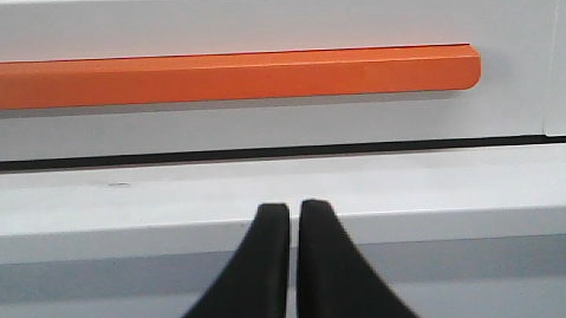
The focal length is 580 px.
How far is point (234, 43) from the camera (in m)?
0.358
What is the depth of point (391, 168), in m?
0.370
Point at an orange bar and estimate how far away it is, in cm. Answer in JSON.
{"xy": [425, 67], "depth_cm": 35.0}
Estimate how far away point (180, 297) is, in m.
0.352
